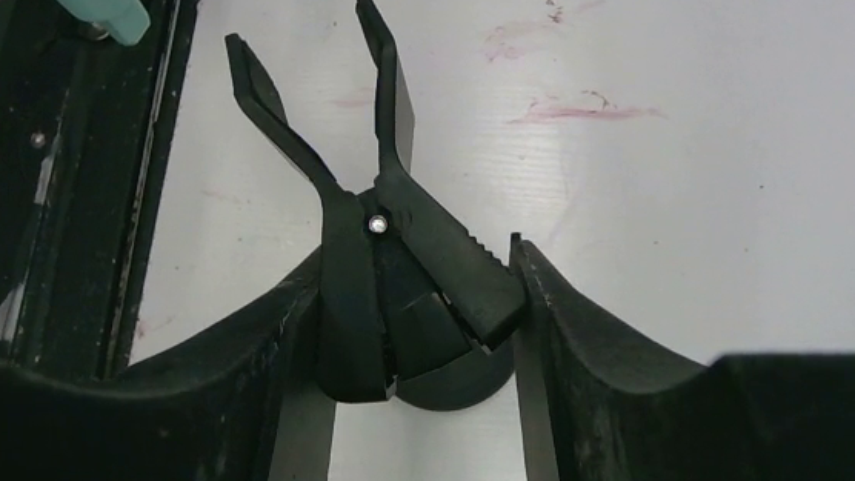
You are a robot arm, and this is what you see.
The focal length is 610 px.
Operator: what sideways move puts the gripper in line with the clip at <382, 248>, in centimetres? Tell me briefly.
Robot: Around 0.9cm left.
